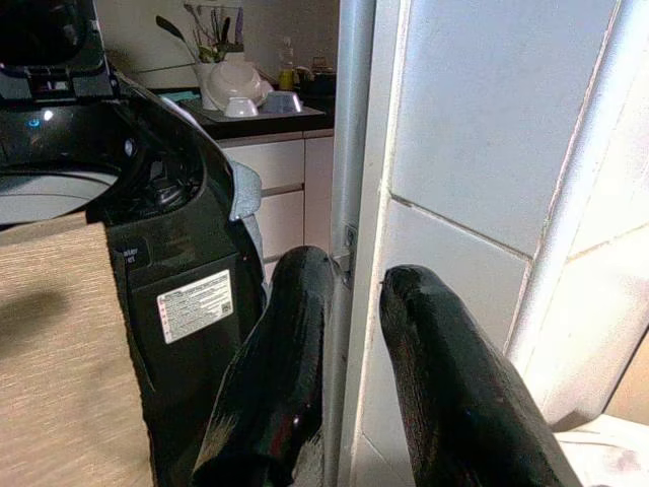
Which sits further from the lens, the point at (243, 145) or the point at (347, 253)?
[1] the point at (347, 253)
[2] the point at (243, 145)
Answer:
2
How far from the camera would you say the point at (428, 61) is?
[1] 53.3 cm
[2] 24.3 cm
Answer:
2
What depth does the camera see the point at (257, 339) at?
[1] 1.3 cm
[2] 6.7 cm
[3] 2.2 cm
[4] 3.9 cm
Answer:
2
Depth-wise, which is further back, the point at (485, 165) or the point at (135, 92)?
[1] the point at (485, 165)
[2] the point at (135, 92)
Answer:
2
